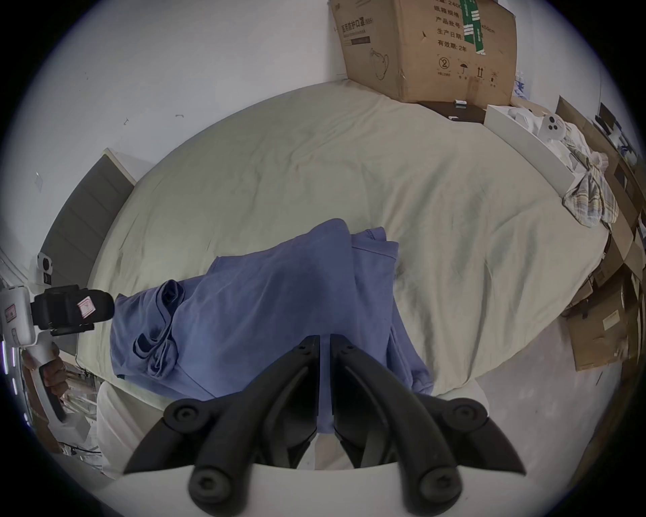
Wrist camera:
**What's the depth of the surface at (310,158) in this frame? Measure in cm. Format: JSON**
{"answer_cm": 30}

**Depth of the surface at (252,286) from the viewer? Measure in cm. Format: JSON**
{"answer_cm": 19}

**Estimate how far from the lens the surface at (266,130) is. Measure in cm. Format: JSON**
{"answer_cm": 43}

